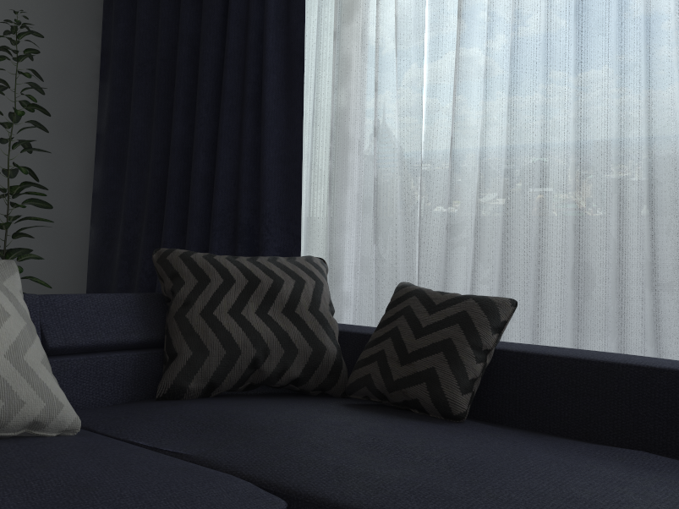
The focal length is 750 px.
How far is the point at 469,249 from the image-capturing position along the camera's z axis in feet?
9.54

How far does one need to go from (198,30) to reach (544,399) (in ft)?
8.96

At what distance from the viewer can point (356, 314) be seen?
3.18 metres

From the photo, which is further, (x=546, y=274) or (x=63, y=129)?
(x=63, y=129)

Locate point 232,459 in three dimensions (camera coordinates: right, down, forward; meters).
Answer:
(-0.22, 0.42, 1.57)

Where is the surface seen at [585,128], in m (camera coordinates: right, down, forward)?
(0.85, -0.44, 2.57)

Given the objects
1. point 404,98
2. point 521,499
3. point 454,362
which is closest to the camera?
point 521,499

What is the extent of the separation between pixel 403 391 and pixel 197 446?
23.4 inches

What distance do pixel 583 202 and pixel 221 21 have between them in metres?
2.08

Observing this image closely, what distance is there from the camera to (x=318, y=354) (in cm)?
225

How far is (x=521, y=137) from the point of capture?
2.74m

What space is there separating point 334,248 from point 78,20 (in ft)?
7.22

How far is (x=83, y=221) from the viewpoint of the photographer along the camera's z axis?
4292mm

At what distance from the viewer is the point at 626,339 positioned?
250cm

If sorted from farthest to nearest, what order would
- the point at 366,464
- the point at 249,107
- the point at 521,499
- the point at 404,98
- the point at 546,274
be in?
the point at 249,107
the point at 404,98
the point at 546,274
the point at 366,464
the point at 521,499

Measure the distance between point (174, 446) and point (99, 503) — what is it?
0.43m

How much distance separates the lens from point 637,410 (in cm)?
185

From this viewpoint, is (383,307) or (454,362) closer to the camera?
(454,362)

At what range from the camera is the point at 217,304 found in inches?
87.8

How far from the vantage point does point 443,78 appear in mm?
2975

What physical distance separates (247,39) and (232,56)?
0.11m

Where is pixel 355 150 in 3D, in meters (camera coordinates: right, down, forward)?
(0.07, -0.46, 3.28)

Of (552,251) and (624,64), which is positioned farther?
(552,251)
